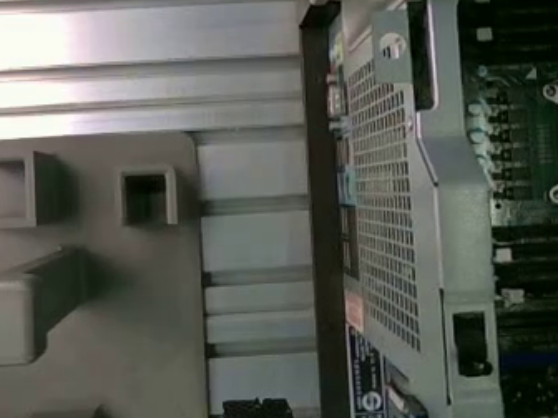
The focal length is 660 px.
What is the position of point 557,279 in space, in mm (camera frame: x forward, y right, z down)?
(367, 147, 37)

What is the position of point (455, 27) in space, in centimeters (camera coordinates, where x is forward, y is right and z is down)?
(22.1, 5.8, -6.1)

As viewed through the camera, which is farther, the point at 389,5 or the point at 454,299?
the point at 389,5

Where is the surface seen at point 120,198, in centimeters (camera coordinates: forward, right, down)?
(31.8, -7.8, -0.5)

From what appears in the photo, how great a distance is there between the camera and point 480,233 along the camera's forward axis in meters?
0.208

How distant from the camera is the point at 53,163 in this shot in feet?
1.140

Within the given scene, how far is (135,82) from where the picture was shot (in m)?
0.362

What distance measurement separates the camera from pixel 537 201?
366 millimetres

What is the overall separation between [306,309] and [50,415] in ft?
0.493

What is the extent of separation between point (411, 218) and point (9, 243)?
0.227 metres

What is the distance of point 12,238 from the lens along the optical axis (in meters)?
0.351

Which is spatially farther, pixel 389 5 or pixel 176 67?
pixel 176 67

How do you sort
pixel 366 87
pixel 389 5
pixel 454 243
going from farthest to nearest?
pixel 366 87 → pixel 389 5 → pixel 454 243

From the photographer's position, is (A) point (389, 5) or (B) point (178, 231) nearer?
(A) point (389, 5)

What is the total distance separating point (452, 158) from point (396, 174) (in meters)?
0.037

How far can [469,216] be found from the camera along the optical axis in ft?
0.680

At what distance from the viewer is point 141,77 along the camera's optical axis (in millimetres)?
363

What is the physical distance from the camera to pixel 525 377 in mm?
340

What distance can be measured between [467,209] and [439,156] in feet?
0.063

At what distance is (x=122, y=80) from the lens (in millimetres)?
361

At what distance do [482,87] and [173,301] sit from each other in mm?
203

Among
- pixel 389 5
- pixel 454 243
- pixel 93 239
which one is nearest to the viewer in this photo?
pixel 454 243

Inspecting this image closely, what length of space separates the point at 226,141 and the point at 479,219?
189 millimetres
